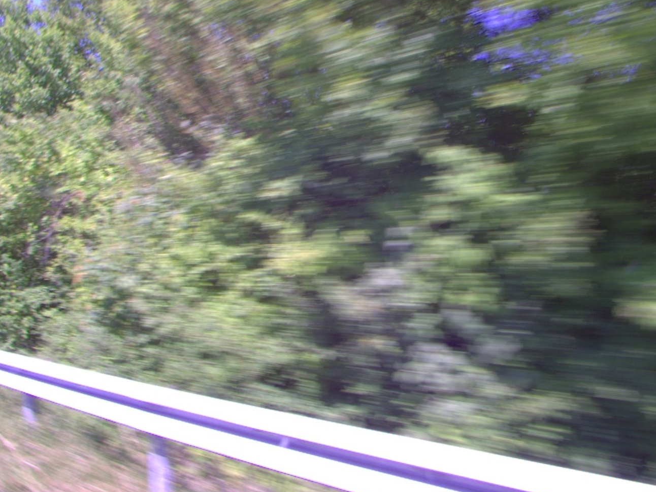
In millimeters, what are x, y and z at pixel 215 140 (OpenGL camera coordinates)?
(-1345, 1209, -6127)

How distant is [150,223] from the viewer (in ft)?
17.2

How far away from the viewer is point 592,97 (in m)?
2.23

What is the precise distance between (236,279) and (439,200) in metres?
2.75

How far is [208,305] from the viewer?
186 inches

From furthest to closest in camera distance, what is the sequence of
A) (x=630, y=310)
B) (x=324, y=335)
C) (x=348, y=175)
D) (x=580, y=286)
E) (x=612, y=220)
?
1. (x=348, y=175)
2. (x=324, y=335)
3. (x=612, y=220)
4. (x=630, y=310)
5. (x=580, y=286)

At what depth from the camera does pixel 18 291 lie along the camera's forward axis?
8.80 m

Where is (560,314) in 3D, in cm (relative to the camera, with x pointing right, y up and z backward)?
(164, -46, -340)

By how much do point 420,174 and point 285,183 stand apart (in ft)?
4.19

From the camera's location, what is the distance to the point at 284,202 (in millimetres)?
4084

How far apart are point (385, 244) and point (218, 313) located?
5.81 ft

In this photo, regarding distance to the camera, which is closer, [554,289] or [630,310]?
[554,289]

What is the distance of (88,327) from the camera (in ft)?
18.8

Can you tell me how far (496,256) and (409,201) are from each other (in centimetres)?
70

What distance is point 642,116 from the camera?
197 cm

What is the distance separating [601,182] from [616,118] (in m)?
1.45

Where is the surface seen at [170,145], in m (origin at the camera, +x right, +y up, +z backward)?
(-2.56, 1.57, -8.37)

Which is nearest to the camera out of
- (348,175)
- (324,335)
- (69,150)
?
(324,335)

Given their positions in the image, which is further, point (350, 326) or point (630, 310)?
point (350, 326)

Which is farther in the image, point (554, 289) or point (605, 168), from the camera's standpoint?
point (605, 168)

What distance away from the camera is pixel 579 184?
2976 mm

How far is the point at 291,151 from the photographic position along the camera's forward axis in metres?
4.50

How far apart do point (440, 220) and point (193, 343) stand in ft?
7.82
